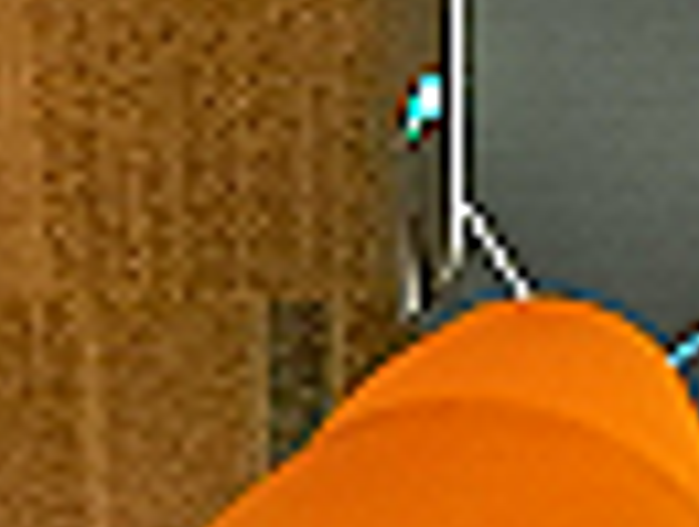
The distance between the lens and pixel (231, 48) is 70 cm.
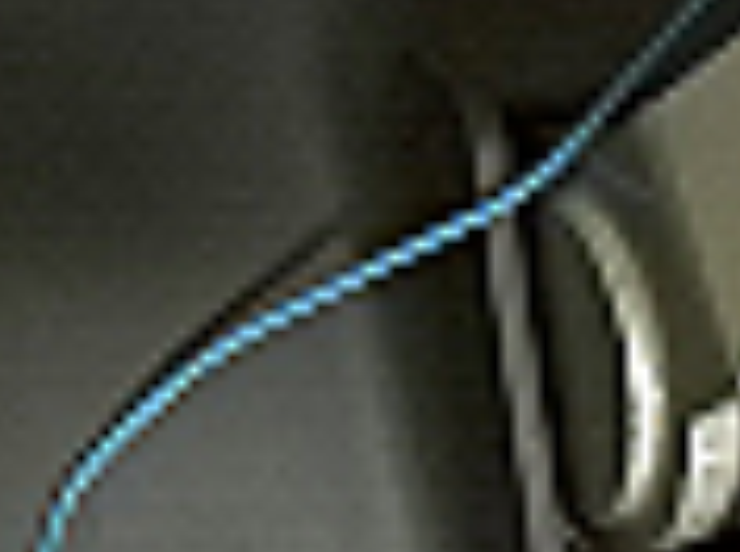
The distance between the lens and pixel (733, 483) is 30 cm.
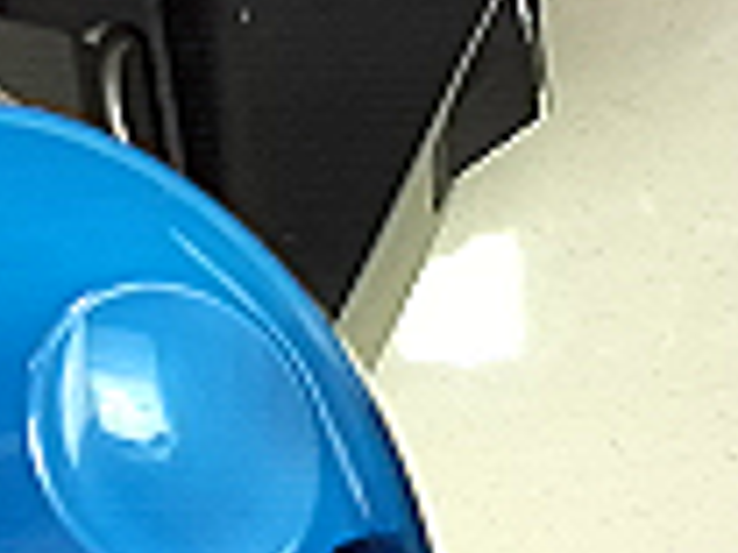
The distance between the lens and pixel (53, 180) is 14 cm.
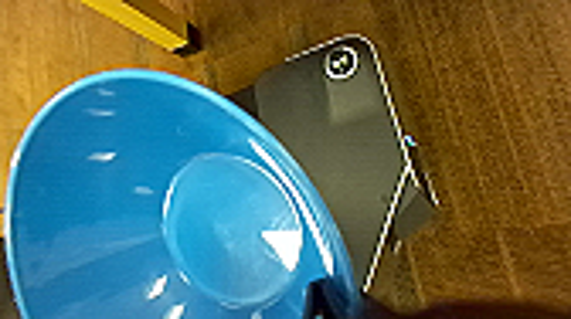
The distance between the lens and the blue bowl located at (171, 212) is 19 cm.
